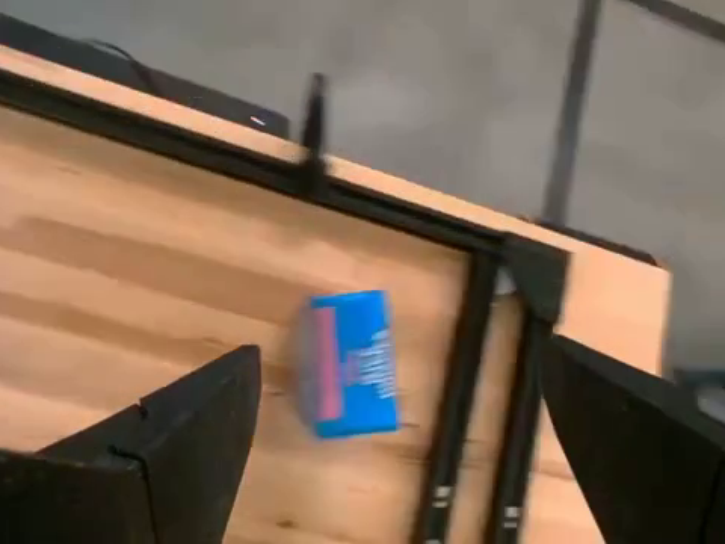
The depth at pixel column 621, row 74 is 64.5 inches.
The estimated depth of pixel column 568, row 236 from the camera is 17.2 inches.
As far as I can tell, pixel column 62, row 318 is 13.0 inches from the camera.
Relative to the camera, pixel column 322, row 241 sits at a depth of 15.0 inches.
distance from pixel column 62, row 318 to pixel column 621, row 74 is roughly 71.9 inches
As far as I can tell, pixel column 633, row 325 is 16.6 inches from the camera.
Pixel column 251, row 236 has a depth from the camera of 14.5 inches.
In this image, the depth of pixel column 488, row 198 is roughly 56.7 inches.
